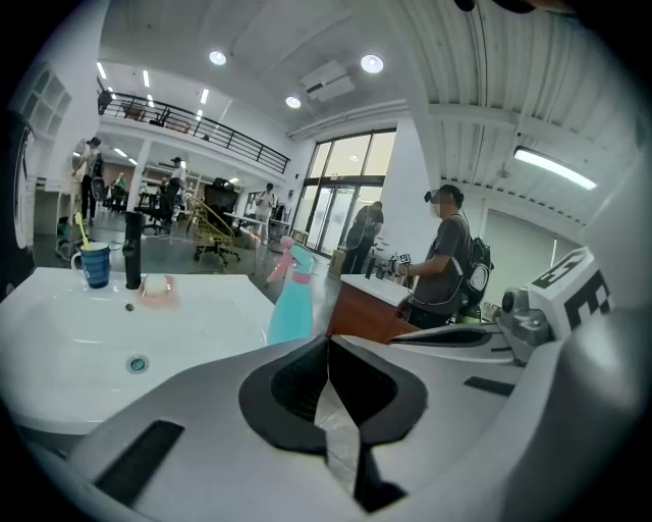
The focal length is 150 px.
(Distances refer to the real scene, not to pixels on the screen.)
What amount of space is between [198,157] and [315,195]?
4328 millimetres

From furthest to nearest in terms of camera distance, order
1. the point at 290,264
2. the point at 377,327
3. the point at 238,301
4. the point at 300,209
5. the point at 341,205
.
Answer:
the point at 300,209
the point at 341,205
the point at 377,327
the point at 238,301
the point at 290,264

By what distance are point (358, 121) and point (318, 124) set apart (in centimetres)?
157.0

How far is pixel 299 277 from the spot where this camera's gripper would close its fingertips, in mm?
157

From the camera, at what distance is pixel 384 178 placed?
11.987 feet

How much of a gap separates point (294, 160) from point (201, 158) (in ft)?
11.746

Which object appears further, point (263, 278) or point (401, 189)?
point (401, 189)

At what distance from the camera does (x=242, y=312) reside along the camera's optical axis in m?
0.323

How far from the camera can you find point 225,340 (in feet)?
0.738

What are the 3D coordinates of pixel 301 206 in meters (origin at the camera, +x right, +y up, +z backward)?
(-1.003, 2.072, -5.647)

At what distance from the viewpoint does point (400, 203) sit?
10.254 feet

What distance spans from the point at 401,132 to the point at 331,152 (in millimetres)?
2648

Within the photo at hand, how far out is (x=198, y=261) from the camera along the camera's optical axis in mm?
1583

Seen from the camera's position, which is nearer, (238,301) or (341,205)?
(238,301)

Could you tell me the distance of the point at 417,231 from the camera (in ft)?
9.532

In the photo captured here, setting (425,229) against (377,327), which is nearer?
(377,327)

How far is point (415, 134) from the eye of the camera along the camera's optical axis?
2873mm

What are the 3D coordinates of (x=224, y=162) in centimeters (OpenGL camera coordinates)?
(-355.0, 339.5, -420.8)

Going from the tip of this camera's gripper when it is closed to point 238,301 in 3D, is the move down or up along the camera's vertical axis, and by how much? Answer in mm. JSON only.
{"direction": "down", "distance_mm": 52}

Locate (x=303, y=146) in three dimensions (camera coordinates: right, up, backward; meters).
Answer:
(-1.017, 4.808, -5.555)

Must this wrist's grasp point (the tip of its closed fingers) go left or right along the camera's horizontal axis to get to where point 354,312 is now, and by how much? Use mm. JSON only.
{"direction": "right", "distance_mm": 166}

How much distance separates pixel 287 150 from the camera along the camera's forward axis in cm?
567.1

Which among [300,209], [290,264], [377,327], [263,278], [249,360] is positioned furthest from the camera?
[300,209]

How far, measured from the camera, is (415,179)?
115.87 inches

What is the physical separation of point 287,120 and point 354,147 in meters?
3.021

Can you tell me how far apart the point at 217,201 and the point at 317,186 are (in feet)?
13.231

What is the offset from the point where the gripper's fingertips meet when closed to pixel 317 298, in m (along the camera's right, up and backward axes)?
(-0.124, -0.386, -1.646)
